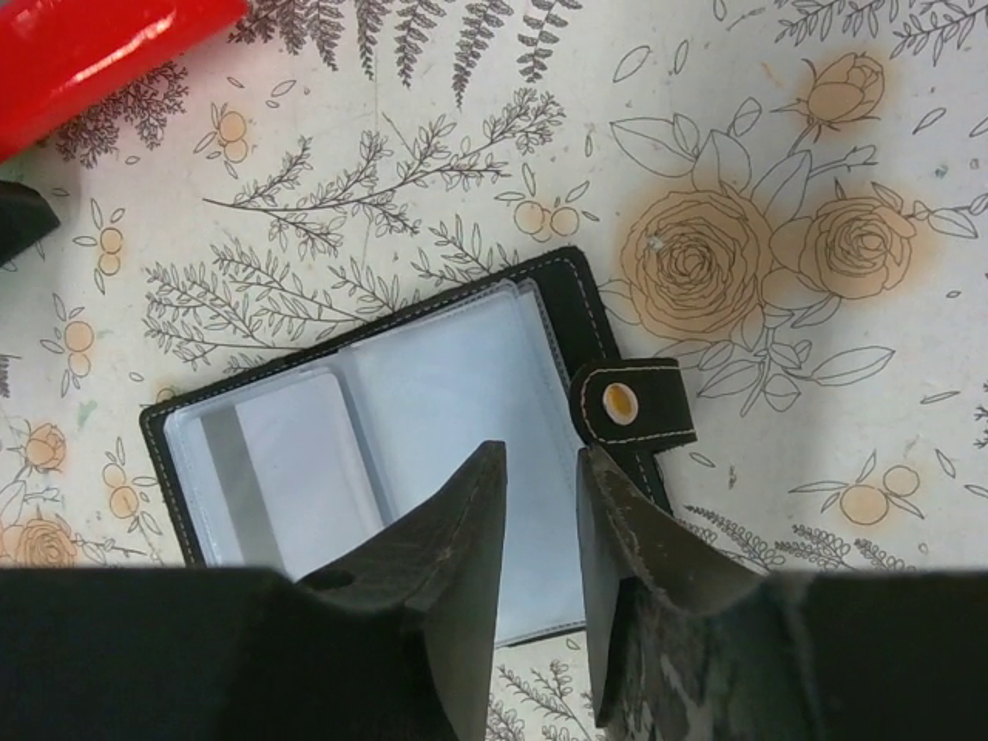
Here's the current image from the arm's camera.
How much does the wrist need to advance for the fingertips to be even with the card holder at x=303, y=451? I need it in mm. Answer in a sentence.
The card holder at x=303, y=451 is 31 mm ahead.
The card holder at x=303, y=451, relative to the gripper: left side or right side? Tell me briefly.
From what I can see, left.
